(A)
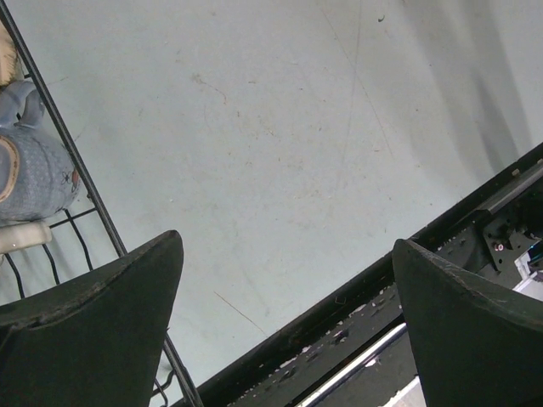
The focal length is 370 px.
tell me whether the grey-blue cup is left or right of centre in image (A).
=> Left
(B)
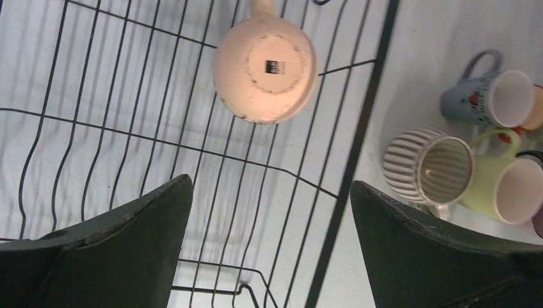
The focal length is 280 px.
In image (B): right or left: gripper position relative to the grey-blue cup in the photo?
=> Left
